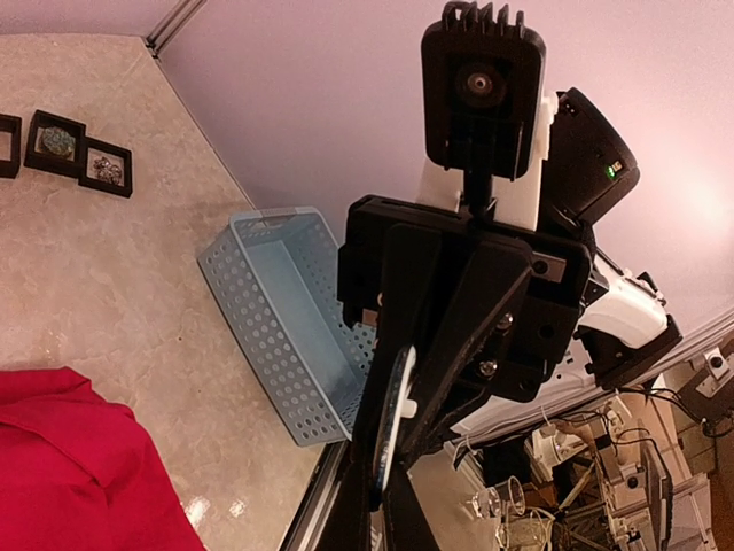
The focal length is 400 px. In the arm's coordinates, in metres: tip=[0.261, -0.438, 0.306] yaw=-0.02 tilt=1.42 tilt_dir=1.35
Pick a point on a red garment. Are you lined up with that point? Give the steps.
Red garment: at (85, 484)
Going straight down, the gripper lands at: (85, 522)
Error right in the picture ≈ -0.010 m
Error up in the picture ≈ 0.024 m
Picture right, in the arm's axes = (cos(yaw), sin(yaw)) = (cos(-0.02), sin(-0.02)) = (1.000, -0.020)
Picture up, in the arm's axes = (-sin(yaw), cos(yaw)) = (0.020, 1.000)
Move = error right × picture right + error up × picture up = -0.010 × (1.000, -0.020) + 0.024 × (0.020, 1.000) = (-0.010, 0.024) m
Goal = tip + move = (0.261, -0.438) + (-0.010, 0.024) = (0.251, -0.414) m
Length of the move = √((-0.010)² + 0.024²) = 0.026 m
Lined up (within 0.02 m)? 0.026 ≥ 0.02, so no
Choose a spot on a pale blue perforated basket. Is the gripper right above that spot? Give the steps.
Pale blue perforated basket: at (266, 316)
Going straight down, the gripper lands at: (85, 522)
Error right in the picture ≈ 0.098 m
Error up in the picture ≈ 0.266 m
Picture right, in the arm's axes = (cos(yaw), sin(yaw)) = (cos(-0.02), sin(-0.02)) = (1.000, -0.020)
Picture up, in the arm's axes = (-sin(yaw), cos(yaw)) = (0.020, 1.000)
Move = error right × picture right + error up × picture up = 0.098 × (1.000, -0.020) + 0.266 × (0.020, 1.000) = (0.103, 0.264) m
Goal = tip + move = (0.261, -0.438) + (0.103, 0.264) = (0.364, -0.174) m
Length of the move = √(0.103² + 0.264²) = 0.283 m
Lined up (within 0.02 m)? 0.283 ≥ 0.02, so no
